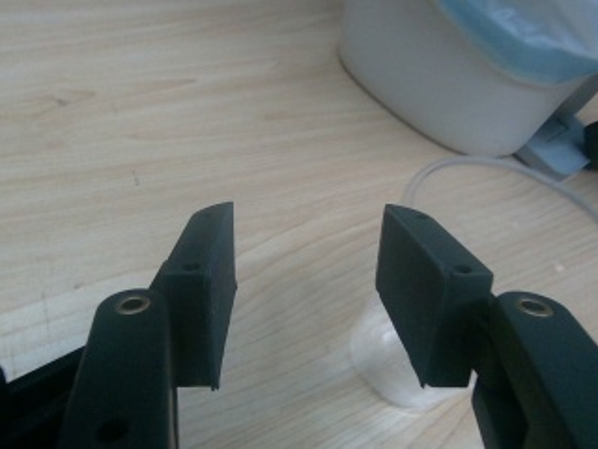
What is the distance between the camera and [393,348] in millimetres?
199

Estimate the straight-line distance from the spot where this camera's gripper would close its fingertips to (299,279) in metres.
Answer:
0.101

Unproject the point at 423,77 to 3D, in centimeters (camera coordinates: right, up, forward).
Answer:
(8.2, 9.8, 27.5)

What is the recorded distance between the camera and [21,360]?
0.165 m

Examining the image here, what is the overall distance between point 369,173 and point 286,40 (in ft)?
0.529

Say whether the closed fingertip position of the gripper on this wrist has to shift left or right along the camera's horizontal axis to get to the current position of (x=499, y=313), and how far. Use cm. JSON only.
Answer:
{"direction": "right", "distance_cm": 3.3}

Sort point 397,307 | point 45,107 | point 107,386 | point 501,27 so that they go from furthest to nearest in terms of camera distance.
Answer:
point 45,107 > point 501,27 > point 397,307 > point 107,386

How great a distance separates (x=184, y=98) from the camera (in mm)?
283

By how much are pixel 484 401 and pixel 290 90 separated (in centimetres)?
27.2

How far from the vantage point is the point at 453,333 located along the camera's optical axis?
8.2 cm

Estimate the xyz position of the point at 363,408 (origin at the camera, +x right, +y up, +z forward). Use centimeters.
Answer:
(2.8, -8.1, 17.9)

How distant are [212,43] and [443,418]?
30.8 cm

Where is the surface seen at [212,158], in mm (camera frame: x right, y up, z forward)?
(-55, 42, 253)

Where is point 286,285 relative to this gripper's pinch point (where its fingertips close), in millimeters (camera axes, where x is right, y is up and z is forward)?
(-8, -24, 95)

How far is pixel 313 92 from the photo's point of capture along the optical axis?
0.312 meters

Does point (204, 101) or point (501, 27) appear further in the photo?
point (204, 101)

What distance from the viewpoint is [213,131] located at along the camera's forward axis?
26.7cm

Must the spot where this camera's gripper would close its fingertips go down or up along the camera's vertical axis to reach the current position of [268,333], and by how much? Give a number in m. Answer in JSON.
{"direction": "down", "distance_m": 0.044}

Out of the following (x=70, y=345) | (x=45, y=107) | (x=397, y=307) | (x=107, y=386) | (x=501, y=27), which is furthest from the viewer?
(x=45, y=107)

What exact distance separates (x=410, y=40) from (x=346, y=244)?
14.4 cm

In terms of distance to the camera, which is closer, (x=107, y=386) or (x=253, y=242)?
(x=107, y=386)

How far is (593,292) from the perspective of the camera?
0.790 ft

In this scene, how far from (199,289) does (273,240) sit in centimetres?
14.9

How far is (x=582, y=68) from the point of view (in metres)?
0.222

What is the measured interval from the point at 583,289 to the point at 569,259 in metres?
0.020

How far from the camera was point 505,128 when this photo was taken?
27.1 cm

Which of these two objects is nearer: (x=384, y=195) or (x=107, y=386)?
(x=107, y=386)
